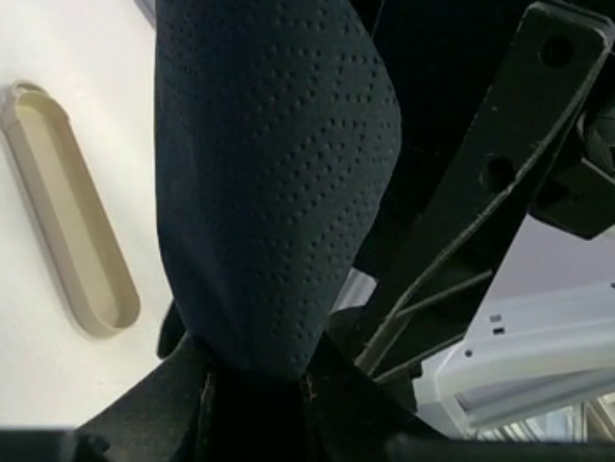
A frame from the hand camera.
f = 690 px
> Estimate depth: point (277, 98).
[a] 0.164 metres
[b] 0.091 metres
b
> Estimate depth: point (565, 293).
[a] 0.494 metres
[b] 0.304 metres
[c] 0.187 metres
a
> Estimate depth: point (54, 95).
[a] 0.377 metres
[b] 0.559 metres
b
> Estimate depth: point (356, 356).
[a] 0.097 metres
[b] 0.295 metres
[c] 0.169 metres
c
